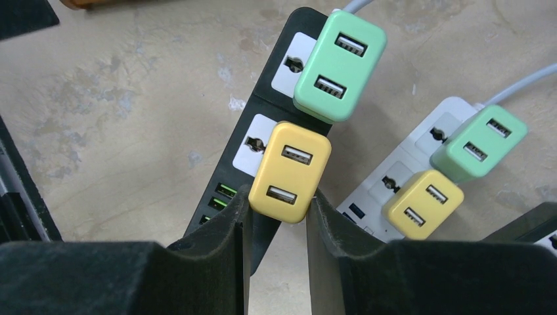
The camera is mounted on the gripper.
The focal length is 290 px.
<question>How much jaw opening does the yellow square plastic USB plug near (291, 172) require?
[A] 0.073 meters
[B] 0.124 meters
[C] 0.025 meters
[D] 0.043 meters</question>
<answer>[C] 0.025 meters</answer>
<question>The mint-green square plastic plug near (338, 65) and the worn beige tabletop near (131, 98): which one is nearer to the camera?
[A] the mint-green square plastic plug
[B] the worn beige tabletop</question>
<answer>[A] the mint-green square plastic plug</answer>
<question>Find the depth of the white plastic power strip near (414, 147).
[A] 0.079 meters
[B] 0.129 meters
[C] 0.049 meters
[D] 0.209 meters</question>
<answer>[D] 0.209 meters</answer>
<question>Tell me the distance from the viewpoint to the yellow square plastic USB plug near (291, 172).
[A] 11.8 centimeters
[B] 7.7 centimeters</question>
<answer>[A] 11.8 centimeters</answer>
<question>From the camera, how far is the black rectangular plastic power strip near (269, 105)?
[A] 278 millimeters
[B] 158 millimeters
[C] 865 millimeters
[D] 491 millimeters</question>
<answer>[B] 158 millimeters</answer>
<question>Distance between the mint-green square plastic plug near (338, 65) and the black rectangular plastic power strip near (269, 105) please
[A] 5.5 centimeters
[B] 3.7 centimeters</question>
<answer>[A] 5.5 centimeters</answer>
